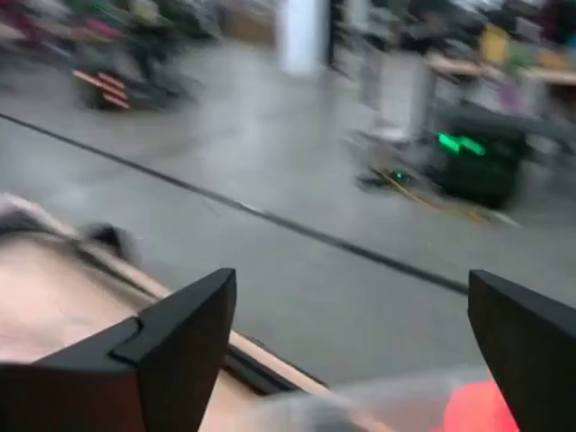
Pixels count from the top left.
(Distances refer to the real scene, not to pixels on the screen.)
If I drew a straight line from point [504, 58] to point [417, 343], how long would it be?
About 1.98 metres.
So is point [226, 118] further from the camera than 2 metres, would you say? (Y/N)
Y.
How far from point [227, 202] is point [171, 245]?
About 0.58 metres.
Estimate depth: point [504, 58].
About 2.44 metres.
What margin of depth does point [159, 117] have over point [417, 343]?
About 3.04 metres.
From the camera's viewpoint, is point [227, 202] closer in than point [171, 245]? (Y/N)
N.
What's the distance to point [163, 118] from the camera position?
About 4.55 metres.
